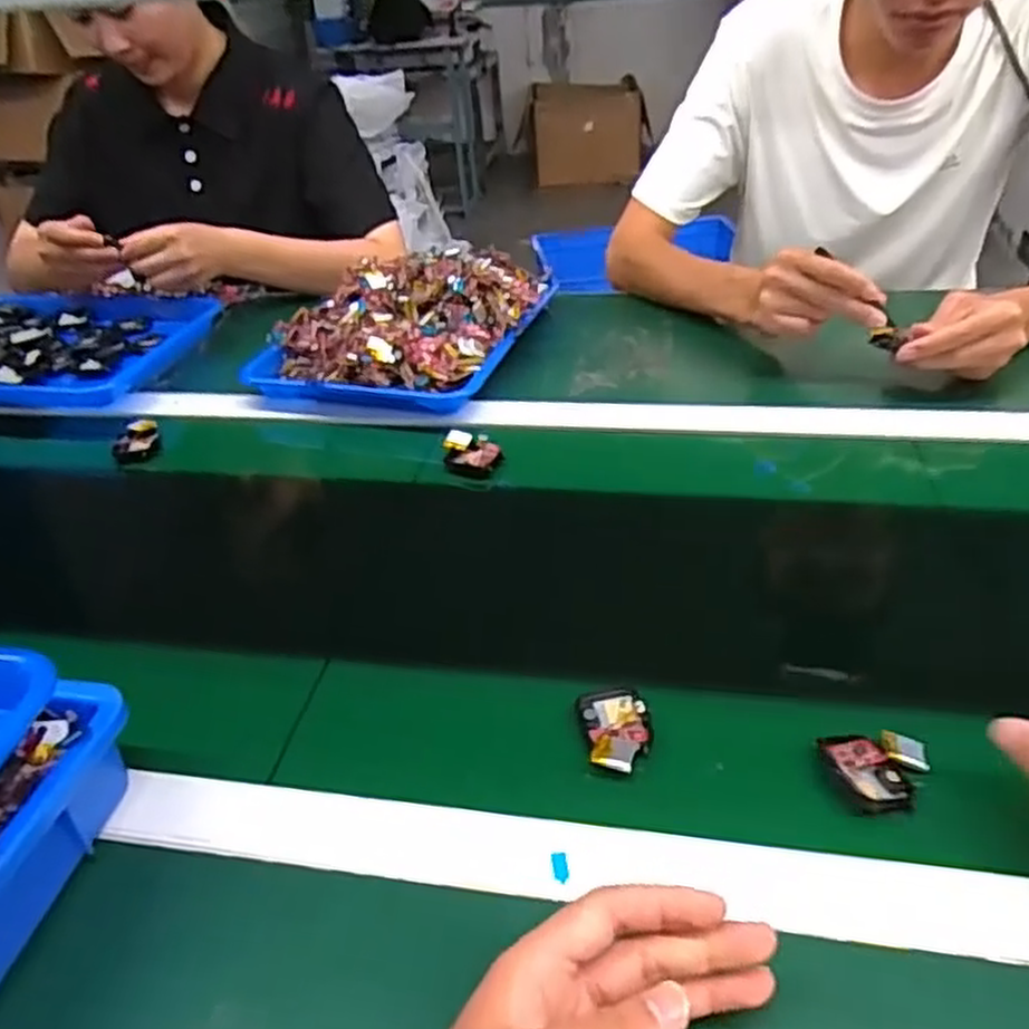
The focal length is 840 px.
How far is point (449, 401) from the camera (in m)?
0.86
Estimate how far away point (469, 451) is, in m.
0.71
